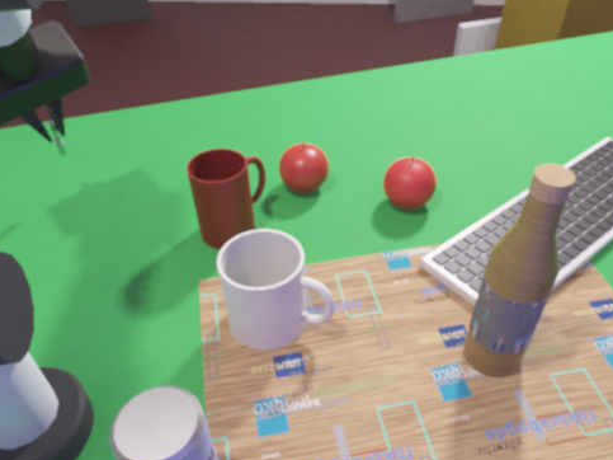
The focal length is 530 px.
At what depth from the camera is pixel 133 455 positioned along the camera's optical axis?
362 mm

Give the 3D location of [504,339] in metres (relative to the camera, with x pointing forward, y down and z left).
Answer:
(0.496, 0.104, -0.187)

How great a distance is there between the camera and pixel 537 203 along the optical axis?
41.3 centimetres

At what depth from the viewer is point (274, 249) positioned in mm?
588

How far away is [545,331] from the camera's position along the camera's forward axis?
579 millimetres

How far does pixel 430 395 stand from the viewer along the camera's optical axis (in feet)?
1.718

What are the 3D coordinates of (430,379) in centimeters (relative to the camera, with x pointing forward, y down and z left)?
(53.8, 15.3, -12.7)

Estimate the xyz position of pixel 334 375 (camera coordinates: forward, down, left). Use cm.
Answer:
(54.5, 15.0, -2.9)

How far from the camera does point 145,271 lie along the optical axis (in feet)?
2.191

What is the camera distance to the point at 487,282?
0.478m

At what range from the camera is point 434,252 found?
65.7 centimetres

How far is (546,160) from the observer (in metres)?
0.824
